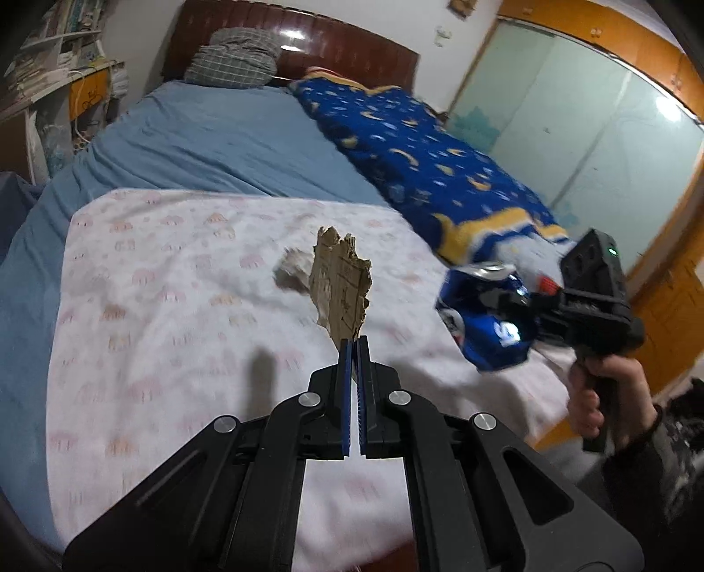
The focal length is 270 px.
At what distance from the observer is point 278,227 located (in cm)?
39.8

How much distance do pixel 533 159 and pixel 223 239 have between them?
2.160 metres

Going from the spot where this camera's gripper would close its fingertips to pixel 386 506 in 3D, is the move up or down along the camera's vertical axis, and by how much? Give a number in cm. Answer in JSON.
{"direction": "down", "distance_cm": 14.6}

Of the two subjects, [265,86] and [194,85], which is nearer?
[194,85]

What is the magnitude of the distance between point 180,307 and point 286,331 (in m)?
0.123

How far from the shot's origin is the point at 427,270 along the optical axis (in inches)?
18.75

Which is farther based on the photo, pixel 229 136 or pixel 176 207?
pixel 229 136

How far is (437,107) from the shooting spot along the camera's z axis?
2.071 metres

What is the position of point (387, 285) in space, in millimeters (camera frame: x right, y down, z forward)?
(54, 4, 400)

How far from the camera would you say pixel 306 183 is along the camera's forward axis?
55.9 cm

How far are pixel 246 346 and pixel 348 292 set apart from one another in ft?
0.555

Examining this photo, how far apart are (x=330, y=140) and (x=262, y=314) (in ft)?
2.469

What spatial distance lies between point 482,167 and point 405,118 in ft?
1.962

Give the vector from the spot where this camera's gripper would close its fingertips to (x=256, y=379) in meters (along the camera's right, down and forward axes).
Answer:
(-0.090, 0.057, 0.104)

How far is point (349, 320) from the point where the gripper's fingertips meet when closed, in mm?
16

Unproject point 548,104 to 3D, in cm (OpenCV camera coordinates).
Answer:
(150.4, -135.8, 131.1)

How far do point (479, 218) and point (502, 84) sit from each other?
2197 millimetres

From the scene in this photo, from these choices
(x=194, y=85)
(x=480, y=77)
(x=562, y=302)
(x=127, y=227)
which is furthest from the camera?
(x=480, y=77)

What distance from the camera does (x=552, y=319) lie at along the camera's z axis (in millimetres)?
201

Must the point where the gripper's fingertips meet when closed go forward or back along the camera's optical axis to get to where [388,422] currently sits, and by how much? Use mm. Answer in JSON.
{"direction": "back", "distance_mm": 57}

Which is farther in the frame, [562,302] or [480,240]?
[480,240]

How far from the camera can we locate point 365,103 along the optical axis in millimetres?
1196

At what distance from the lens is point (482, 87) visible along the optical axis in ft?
5.902

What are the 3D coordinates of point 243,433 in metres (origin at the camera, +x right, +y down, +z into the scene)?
(-0.032, 0.044, 0.066)

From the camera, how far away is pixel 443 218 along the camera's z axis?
515 mm

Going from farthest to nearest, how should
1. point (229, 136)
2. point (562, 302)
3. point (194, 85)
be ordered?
point (194, 85) → point (229, 136) → point (562, 302)

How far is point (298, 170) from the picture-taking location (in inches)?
23.10
